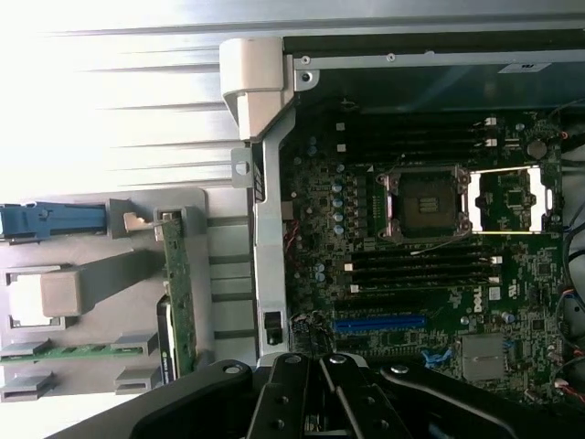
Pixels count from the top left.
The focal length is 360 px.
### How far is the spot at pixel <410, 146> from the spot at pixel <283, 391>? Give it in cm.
About 31.8 cm.

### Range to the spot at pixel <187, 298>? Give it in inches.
Approximately 13.3 in.

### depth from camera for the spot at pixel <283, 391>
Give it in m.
0.089 m.

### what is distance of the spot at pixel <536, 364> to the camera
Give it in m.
Maybe 0.373 m.

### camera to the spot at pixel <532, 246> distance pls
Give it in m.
I'd say 0.368 m.

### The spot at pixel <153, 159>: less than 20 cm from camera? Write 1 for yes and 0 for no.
0

